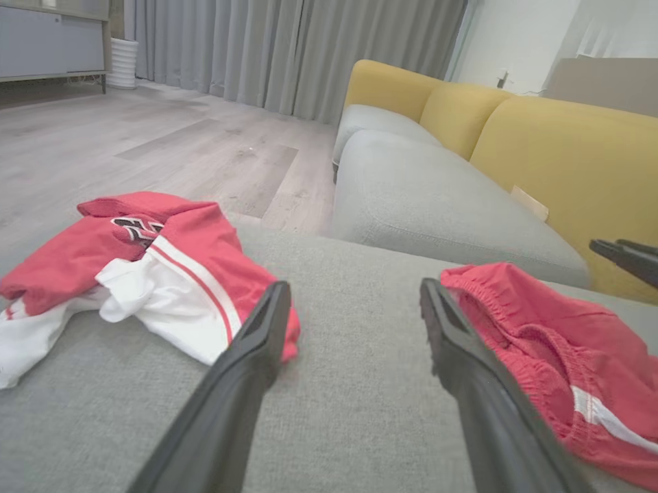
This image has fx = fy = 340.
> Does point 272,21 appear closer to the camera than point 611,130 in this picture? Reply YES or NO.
NO
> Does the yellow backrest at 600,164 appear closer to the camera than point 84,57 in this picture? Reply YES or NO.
YES
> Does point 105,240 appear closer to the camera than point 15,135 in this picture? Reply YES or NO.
YES
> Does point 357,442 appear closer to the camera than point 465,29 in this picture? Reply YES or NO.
YES
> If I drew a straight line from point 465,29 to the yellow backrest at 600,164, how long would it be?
~2955mm
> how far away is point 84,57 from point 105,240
~2770mm
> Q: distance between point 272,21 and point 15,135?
~2563mm
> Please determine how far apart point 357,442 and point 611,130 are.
~1044mm
